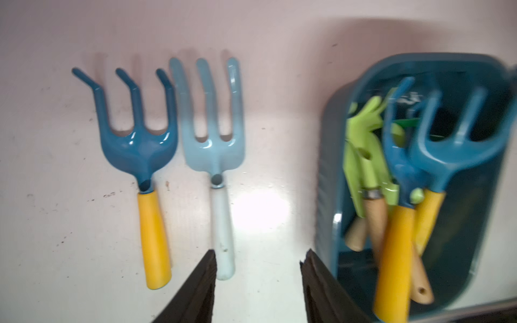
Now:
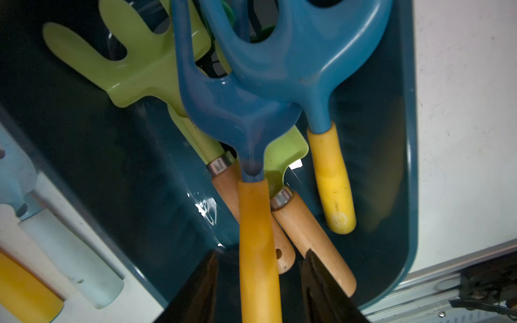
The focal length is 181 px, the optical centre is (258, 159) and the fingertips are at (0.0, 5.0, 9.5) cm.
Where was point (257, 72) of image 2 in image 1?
[428, 154]
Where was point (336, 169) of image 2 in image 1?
[432, 215]
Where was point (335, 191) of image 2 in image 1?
[426, 229]
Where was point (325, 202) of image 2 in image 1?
[414, 235]
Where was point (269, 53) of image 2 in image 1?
[437, 147]
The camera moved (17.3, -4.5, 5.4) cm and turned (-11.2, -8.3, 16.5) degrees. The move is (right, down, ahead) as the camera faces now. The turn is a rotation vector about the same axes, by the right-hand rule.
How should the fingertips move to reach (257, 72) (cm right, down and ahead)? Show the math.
Match in image 1: (428, 154)
Lens distortion: small
Corrected for the turn = (428, 154) rotated by (11.2, 8.3, -16.5) degrees = (481, 49)
Disparity in x = 481 - 257 = 224 px
Pixels from centre = 481 - 258 = 223 px
Depth = (focal length * move right - pixels from centre * move ahead) / disparity = (181 * 17.3 - 223 * 5.4) / 224 = (3131.3 - 1204.2) / 224 = 1927.1 / 224 = 8.6 cm
Right of the camera ~ -0.1 cm
Down from the camera ~ -3.9 cm
From the fingertips = (right, down, depth) - fingertips = (-0.1, -3.9, 8.6) - (0.0, 5.0, 9.5) = (-0.1, -8.9, -0.9) cm
Between the fingers? no
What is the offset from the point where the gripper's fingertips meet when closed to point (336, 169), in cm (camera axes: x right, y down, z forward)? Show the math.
Match in image 1: (432, 215)
Lens distortion: small
Corrected for the turn = (432, 215) rotated by (11.2, 8.3, -16.5) degrees = (493, 122)
Disparity in x = 493 - 336 = 157 px
Pixels from centre = 493 - 258 = 235 px
Depth = (focal length * move right - pixels from centre * move ahead) / disparity = (181 * 17.3 - 235 * 5.4) / 157 = (3131.3 - 1269) / 157 = 1862.3 / 157 = 11.9 cm
Right of the camera = (x - centre x) * depth / focal length = (336 - 258) * 11.9 / 181 = 5.1 cm
Down from the camera = (y - centre y) * depth / focal length = (169 - 159) * 11.9 / 181 = 0.7 cm
From the fingertips = (right, down, depth) - fingertips = (5.1, 0.7, 11.9) - (0.0, 5.0, 9.5) = (5.1, -4.3, 2.4) cm
Between the fingers? no
